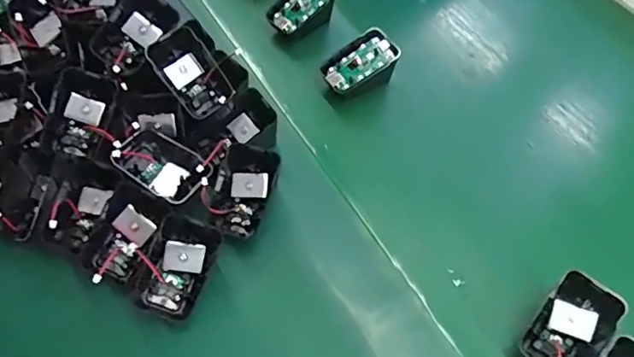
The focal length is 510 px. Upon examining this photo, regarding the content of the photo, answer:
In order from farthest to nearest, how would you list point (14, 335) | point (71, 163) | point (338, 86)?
1. point (338, 86)
2. point (71, 163)
3. point (14, 335)

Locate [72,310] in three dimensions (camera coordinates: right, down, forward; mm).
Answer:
(-170, 92, 354)

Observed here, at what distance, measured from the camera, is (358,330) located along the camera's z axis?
360mm

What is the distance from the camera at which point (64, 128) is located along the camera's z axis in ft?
1.331

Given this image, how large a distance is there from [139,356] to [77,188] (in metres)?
0.137

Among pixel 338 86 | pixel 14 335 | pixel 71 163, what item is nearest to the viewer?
pixel 14 335

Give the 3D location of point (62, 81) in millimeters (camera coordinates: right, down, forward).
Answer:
(-196, -75, 392)

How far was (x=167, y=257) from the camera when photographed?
360 millimetres

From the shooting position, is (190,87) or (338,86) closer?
(190,87)

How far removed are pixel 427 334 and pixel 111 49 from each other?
332 mm

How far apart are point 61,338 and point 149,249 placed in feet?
0.274

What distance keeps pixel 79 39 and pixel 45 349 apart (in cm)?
24.5

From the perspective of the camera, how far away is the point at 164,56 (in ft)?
1.328

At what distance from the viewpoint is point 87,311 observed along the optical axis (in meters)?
0.352

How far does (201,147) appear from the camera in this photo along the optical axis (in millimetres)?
420

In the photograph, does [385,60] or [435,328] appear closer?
[435,328]

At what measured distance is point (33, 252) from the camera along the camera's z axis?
14.73 inches

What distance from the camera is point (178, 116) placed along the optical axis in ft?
1.327

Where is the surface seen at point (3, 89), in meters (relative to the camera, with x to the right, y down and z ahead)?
(-0.241, -0.069, 0.392)

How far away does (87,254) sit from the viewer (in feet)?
1.196

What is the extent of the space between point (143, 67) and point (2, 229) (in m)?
0.163

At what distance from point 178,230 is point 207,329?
73mm

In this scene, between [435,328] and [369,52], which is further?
[369,52]
